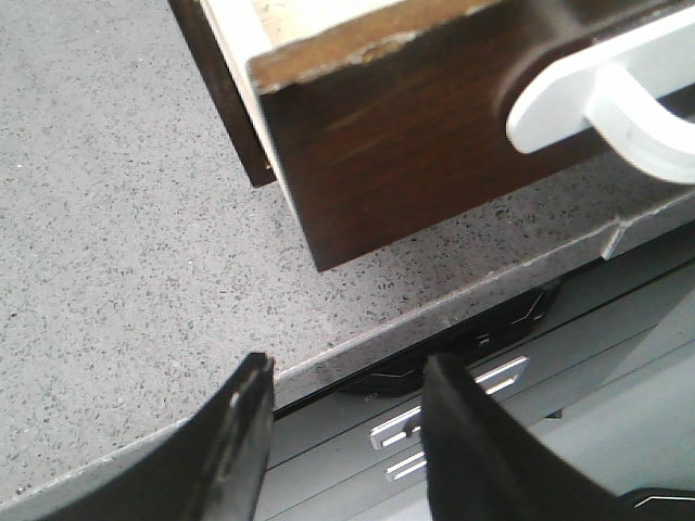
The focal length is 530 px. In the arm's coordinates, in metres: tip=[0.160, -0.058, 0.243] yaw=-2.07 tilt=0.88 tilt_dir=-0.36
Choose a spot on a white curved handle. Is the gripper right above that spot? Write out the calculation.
White curved handle: at (655, 140)
Spot straight below the gripper: (386, 466)
Offset right in the image ≈ 0.066 m
Offset up in the image ≈ 0.044 m
Image right, in the arm's axes = (cos(yaw), sin(yaw)) = (cos(-2.07), sin(-2.07)) = (-0.479, -0.878)
Image up, in the arm's axes = (-sin(yaw), cos(yaw)) = (0.878, -0.479)
Move = offset right · image right + offset up · image up = 0.066 · (-0.479, -0.878) + 0.044 · (0.878, -0.479) = (0.007, -0.079) m
Target = tip + move = (0.160, -0.058) + (0.007, -0.079) = (0.167, -0.137) m
Distance to move = √(0.007² + (-0.079)²) = 0.079 m
Lined up (within 0.02 m)? 0.079 ≥ 0.02, so no
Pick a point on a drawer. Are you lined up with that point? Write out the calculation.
Drawer: at (365, 103)
Spot straight below the gripper: (386, 466)
Offset right in the image ≈ 0.008 m, ignoring height (the point only appears left of the landing spot because of the viewpoint)
Offset up in the image ≈ 0.046 m
Image right, in the arm's axes = (cos(yaw), sin(yaw)) = (cos(-2.07), sin(-2.07)) = (-0.479, -0.878)
Image up, in the arm's axes = (-sin(yaw), cos(yaw)) = (0.878, -0.479)
Move = offset right · image right + offset up · image up = 0.008 · (-0.479, -0.878) + 0.046 · (0.878, -0.479) = (0.037, -0.029) m
Target = tip + move = (0.160, -0.058) + (0.037, -0.029) = (0.197, -0.087) m
Distance to move = √(0.037² + (-0.029)²) = 0.047 m
Lined up (within 0.02 m)? 0.047 ≥ 0.02, so no
